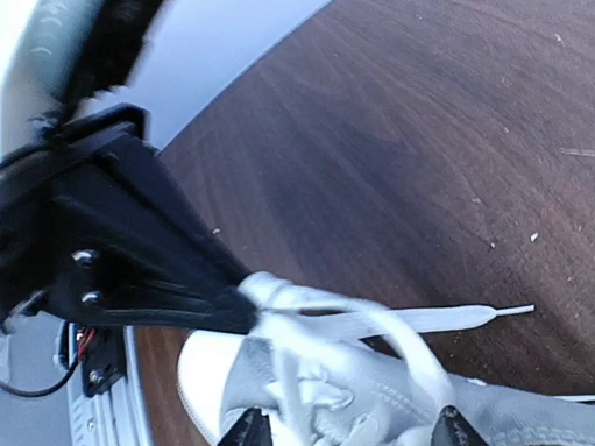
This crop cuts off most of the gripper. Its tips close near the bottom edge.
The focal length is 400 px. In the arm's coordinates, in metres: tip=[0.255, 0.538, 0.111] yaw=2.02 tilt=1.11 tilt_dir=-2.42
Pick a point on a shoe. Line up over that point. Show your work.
Shoe: at (352, 409)
Going straight down, the gripper lands at: (392, 431)
Offset right in the picture: about -0.014 m
Offset up in the picture: about 0.009 m
Picture right, in the arm's axes = (cos(yaw), sin(yaw)) = (cos(2.02), sin(2.02)) = (-0.434, 0.901)
Picture up, in the arm's axes = (-sin(yaw), cos(yaw)) = (-0.901, -0.434)
Move = offset right * picture right + offset up * picture up = -0.014 * (-0.434, 0.901) + 0.009 * (-0.901, -0.434) = (-0.002, -0.017) m
Goal = tip + move = (0.255, 0.538) + (-0.002, -0.017) = (0.253, 0.521) m
Length of the move = sqrt((-0.002)^2 + (-0.017)^2) = 0.017 m
Lined up before moving (within 0.02 m)? 0.017 < 0.02, so yes
